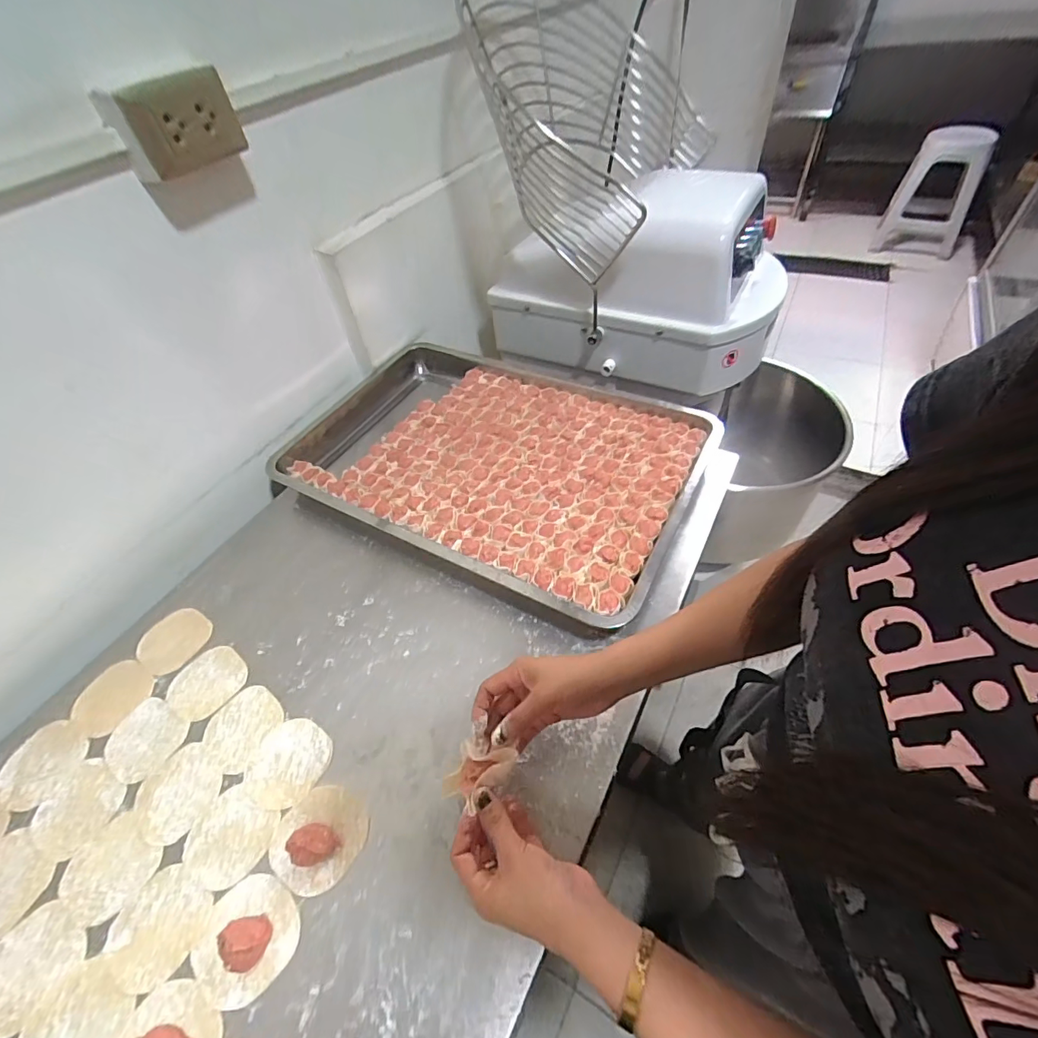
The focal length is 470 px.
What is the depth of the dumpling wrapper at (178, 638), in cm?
59.9
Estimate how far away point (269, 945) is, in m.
0.387
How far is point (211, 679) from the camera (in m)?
0.554
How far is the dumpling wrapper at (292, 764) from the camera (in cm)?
48.9
